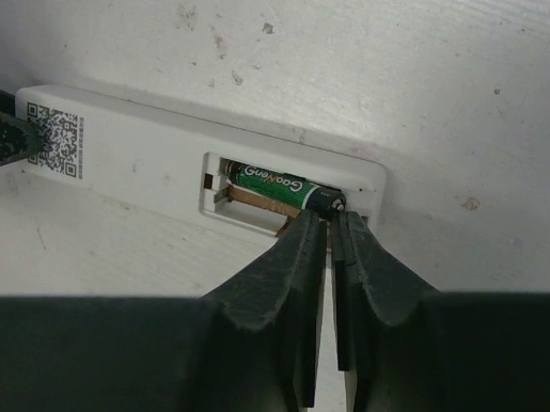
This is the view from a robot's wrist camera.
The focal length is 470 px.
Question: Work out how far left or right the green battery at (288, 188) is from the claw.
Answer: Left 1.4 cm

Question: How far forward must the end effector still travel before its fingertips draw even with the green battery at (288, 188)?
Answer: 1.4 cm

